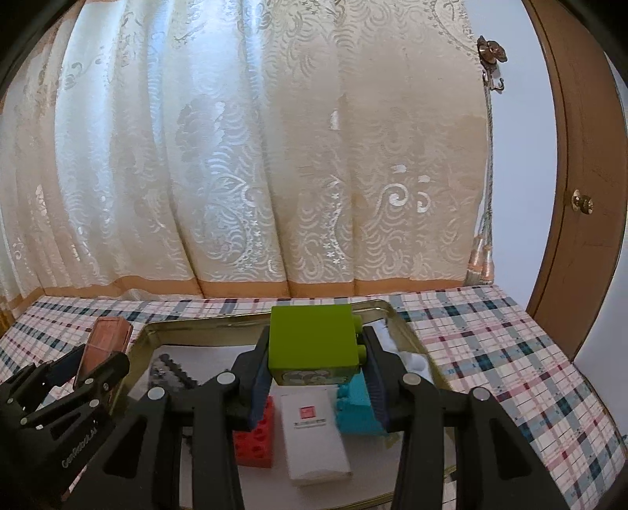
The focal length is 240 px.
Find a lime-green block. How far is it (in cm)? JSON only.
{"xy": [311, 339], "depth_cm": 10.0}
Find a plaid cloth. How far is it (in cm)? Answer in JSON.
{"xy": [490, 345], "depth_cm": 24.2}
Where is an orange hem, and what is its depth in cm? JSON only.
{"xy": [245, 290], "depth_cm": 35.7}
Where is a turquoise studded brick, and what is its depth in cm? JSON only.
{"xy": [355, 408], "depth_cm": 14.2}
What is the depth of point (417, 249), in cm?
32.8
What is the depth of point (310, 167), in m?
0.28
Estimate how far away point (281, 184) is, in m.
0.29
